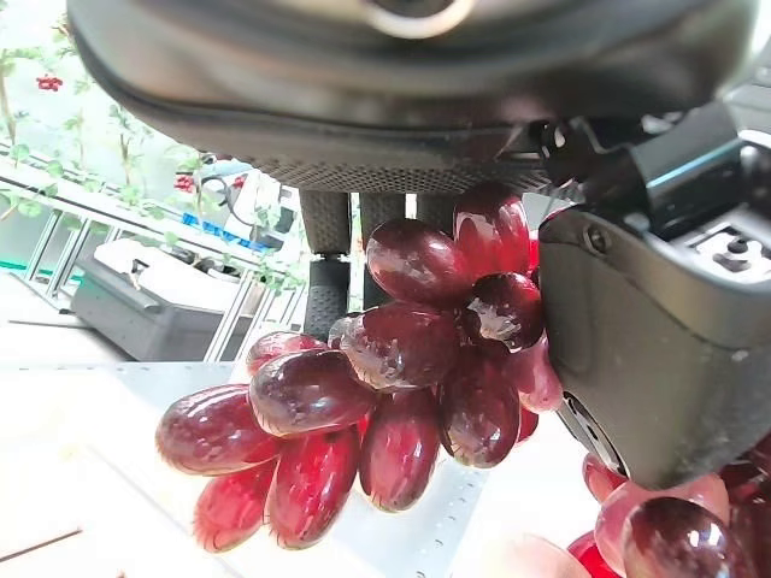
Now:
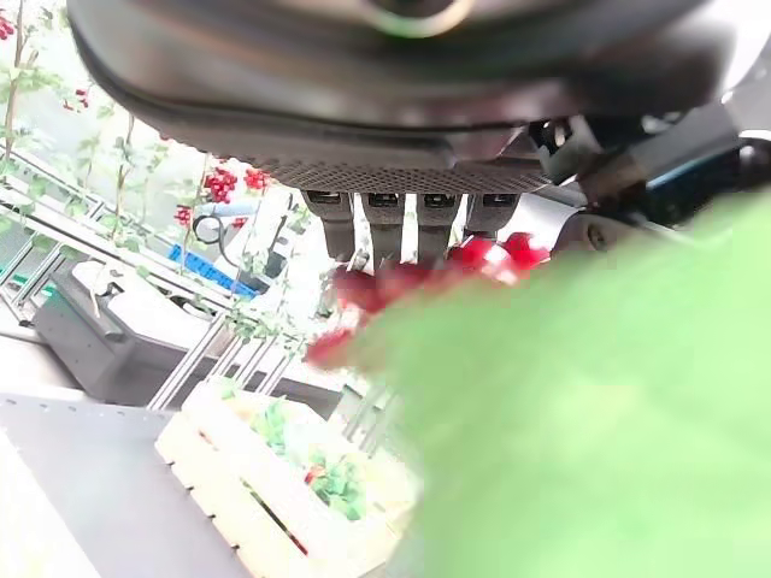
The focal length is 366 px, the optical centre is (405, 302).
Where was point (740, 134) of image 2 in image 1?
on the gripper
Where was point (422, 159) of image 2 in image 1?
on the gripper
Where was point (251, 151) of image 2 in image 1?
on the gripper
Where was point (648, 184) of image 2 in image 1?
on the gripper
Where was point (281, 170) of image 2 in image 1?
on the gripper
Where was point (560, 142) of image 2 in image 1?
on the gripper
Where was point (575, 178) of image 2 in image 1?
on the gripper
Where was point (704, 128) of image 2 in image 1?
on the gripper
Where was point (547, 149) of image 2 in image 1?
on the gripper
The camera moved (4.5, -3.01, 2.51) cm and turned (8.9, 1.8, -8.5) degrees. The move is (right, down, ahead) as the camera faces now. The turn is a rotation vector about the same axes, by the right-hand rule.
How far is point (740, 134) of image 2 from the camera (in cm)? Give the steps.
In image 1: it moves with the camera, so can't triangulate
Depth: about 5.5 cm
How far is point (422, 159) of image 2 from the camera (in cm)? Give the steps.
In image 1: it moves with the camera, so can't triangulate
Depth: about 6.1 cm
